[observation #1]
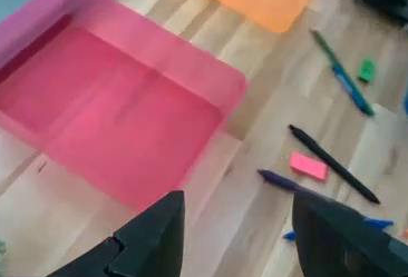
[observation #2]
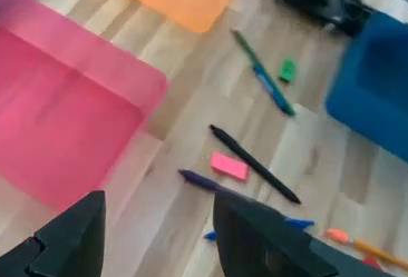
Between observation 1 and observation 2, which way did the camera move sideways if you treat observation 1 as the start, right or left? right
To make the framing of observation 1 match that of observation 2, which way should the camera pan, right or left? right
